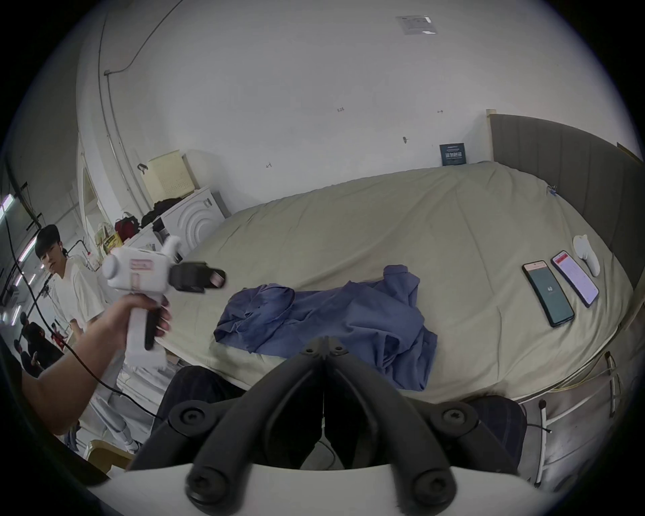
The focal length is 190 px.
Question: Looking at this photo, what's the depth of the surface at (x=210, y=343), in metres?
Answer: 0.417 m

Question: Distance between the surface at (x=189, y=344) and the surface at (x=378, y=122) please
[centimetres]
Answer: 142.4 cm

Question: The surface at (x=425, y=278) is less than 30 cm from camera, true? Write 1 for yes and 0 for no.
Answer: 0

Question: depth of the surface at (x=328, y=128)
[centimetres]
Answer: 105.0 cm

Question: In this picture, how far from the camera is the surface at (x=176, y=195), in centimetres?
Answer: 130.8 cm

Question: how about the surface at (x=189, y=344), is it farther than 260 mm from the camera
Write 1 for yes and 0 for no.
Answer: 1

